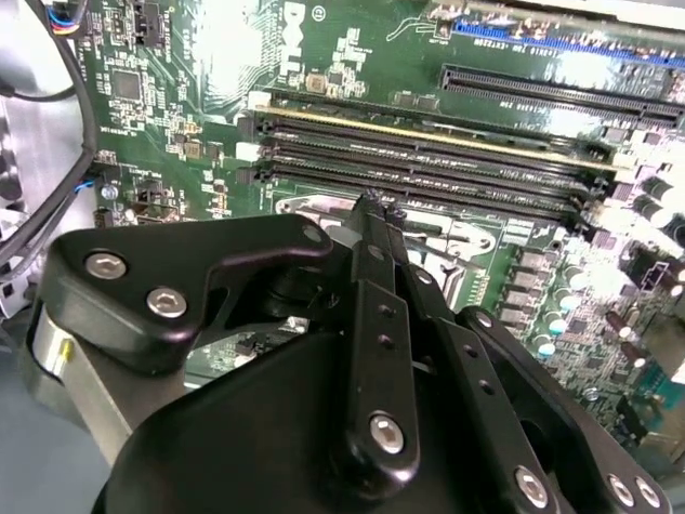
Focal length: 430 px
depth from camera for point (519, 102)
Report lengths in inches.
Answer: 6.4 in
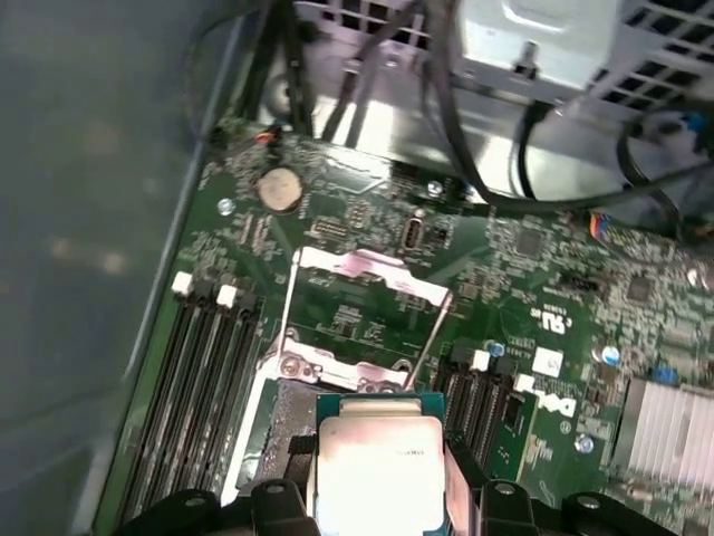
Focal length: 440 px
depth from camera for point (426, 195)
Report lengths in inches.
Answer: 8.5 in
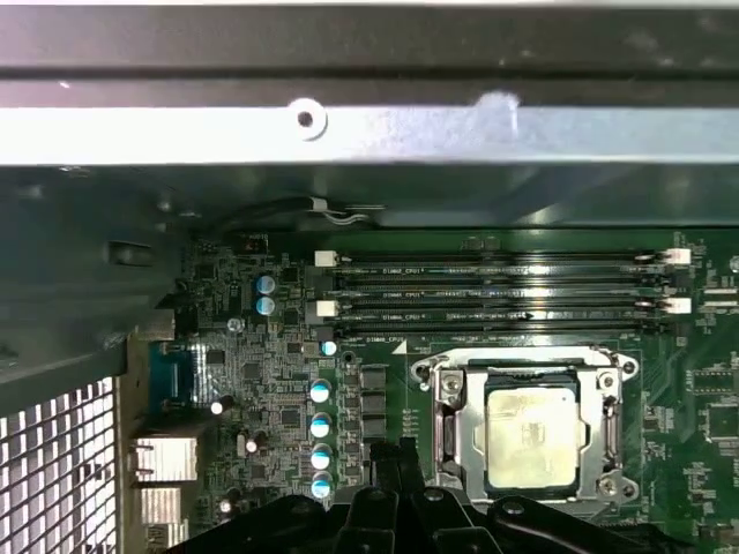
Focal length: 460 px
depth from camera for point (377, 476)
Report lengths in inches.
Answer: 5.0 in
